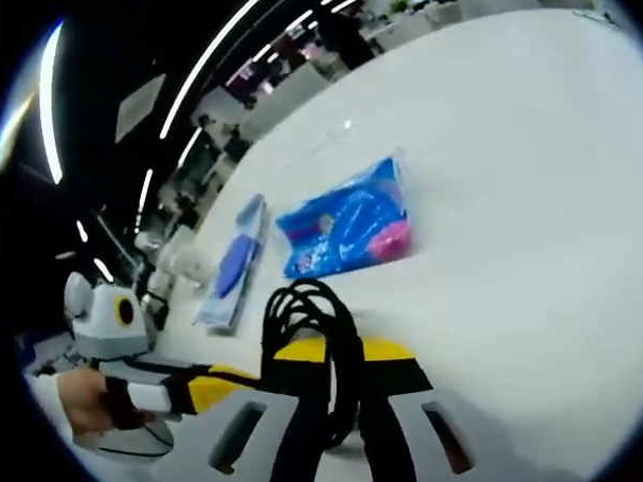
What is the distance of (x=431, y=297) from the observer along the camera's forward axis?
0.12 meters

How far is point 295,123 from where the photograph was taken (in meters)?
0.69

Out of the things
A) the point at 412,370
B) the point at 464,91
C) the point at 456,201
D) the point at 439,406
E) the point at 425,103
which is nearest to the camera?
the point at 439,406

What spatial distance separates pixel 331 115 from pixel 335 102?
0.354 feet

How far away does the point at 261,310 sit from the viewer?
0.753ft

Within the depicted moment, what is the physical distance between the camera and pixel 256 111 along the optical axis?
3.434ft

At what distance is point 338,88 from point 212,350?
780 mm

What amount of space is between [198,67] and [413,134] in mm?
4720

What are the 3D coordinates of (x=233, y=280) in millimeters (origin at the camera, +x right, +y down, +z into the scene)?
(-122, 54, 291)

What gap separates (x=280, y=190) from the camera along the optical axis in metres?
0.38

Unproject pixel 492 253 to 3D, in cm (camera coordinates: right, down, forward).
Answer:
(9.9, 0.8, 10.3)

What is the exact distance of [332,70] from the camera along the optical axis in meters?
2.32

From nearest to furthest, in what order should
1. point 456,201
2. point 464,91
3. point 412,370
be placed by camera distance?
point 412,370, point 456,201, point 464,91

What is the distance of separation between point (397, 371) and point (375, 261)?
0.308ft

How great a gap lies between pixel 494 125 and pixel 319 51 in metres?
3.20

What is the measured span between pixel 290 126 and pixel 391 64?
0.39 meters

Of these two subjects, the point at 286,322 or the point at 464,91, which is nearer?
the point at 286,322

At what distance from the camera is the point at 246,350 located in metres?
0.21

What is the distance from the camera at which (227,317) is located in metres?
0.25

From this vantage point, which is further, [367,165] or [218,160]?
[218,160]

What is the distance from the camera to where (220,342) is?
0.834 feet

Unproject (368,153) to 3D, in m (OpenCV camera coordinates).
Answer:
(0.055, -0.107, 0.253)

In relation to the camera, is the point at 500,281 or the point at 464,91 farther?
the point at 464,91
